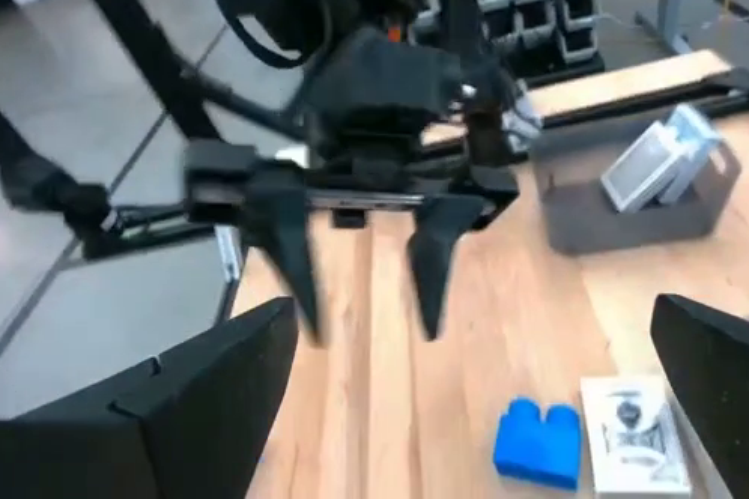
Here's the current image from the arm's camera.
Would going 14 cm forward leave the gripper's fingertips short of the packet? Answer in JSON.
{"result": true}
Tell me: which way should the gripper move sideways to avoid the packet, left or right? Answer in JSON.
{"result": "left"}
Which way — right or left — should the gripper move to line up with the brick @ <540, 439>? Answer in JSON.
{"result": "right"}
